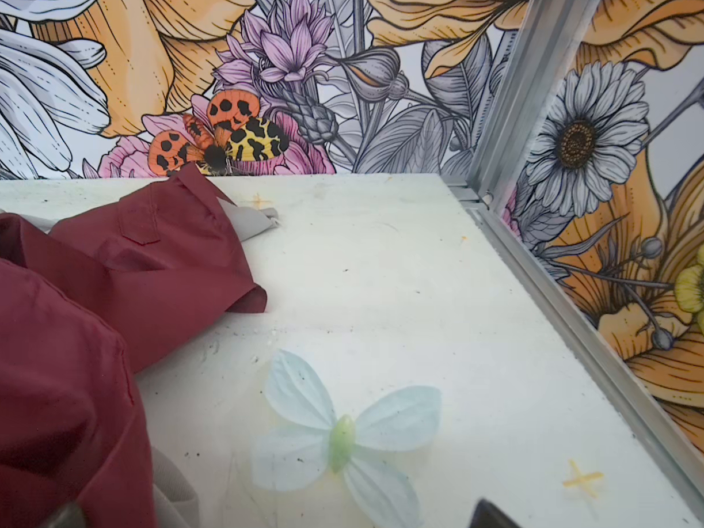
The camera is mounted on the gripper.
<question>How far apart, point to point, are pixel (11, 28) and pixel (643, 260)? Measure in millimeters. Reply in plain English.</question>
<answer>The distance separating pixel (11, 28) and pixel (643, 260) is roughly 552 millimeters.</answer>
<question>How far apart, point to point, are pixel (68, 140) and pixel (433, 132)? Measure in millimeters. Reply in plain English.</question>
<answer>The distance separating pixel (68, 140) and pixel (433, 132) is roughly 395 millimeters.</answer>
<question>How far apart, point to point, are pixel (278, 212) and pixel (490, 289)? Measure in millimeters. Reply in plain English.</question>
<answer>The distance separating pixel (278, 212) and pixel (490, 289) is roughly 190 millimeters.</answer>
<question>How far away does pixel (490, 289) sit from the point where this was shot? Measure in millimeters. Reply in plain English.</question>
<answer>In camera coordinates, pixel (490, 289) has a depth of 323 millimeters.</answer>
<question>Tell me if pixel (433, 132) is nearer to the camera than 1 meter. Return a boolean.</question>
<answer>true</answer>
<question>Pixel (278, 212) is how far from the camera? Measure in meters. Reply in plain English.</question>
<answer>The depth of pixel (278, 212) is 0.363 meters.</answer>
